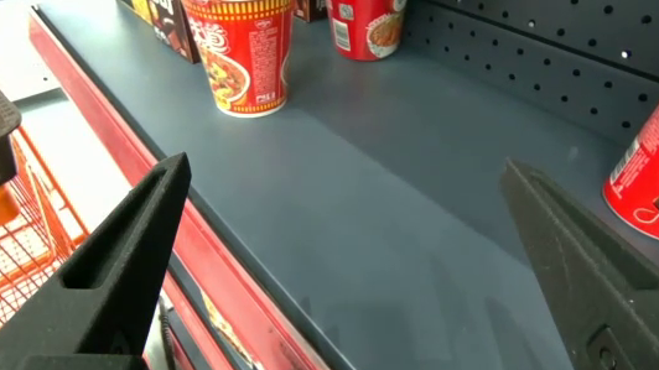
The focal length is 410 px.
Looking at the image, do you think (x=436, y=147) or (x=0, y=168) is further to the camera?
(x=0, y=168)

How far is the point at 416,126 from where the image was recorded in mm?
321

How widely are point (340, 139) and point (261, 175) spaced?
6.8cm

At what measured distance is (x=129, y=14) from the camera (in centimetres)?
48.5

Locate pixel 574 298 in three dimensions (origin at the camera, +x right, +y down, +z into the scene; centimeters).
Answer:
(5.3, 2.5, 8.9)

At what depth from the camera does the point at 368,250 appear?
0.244 meters

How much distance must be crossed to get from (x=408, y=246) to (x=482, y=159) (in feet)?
0.325

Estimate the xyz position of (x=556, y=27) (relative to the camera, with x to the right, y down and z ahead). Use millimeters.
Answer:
(189, -131, 338)

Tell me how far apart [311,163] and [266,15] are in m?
0.108

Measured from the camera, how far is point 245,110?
335 millimetres

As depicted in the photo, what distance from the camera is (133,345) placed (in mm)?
83

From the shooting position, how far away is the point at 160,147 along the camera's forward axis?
31.2 centimetres

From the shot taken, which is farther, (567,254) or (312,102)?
(312,102)

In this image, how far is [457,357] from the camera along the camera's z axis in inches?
7.93

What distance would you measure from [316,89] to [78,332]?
0.319m

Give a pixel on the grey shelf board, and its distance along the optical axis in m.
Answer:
[395,206], 0.267 m

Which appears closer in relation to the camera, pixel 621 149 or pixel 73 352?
pixel 73 352

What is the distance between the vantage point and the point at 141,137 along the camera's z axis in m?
0.334
